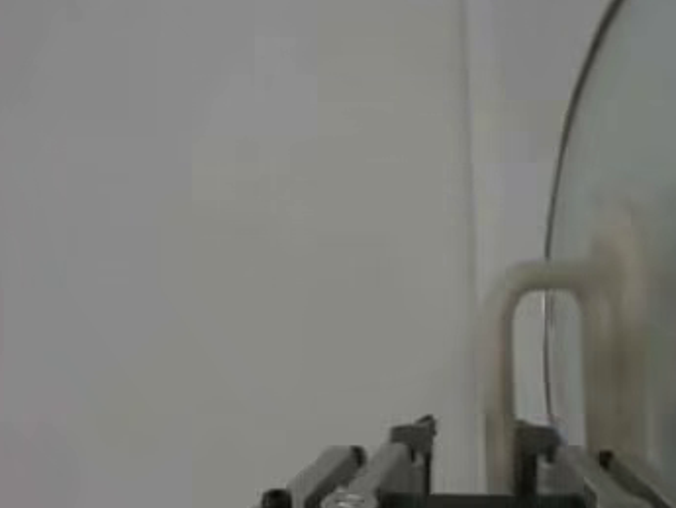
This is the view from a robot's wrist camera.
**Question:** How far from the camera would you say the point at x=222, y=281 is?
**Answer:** About 54.4 centimetres from the camera.

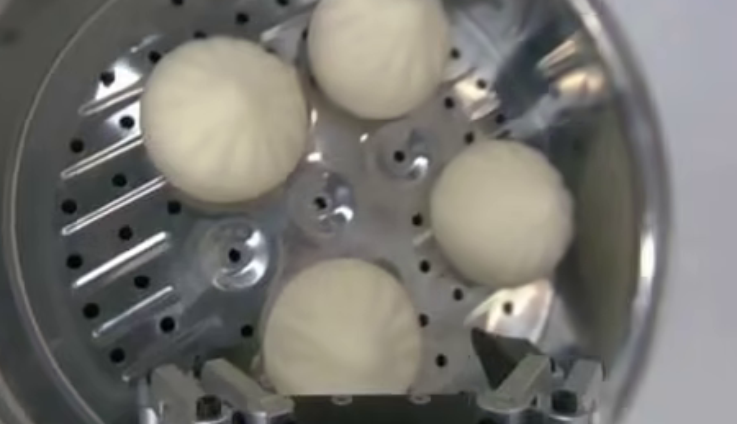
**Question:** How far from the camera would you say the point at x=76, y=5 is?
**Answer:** About 23.4 centimetres from the camera.

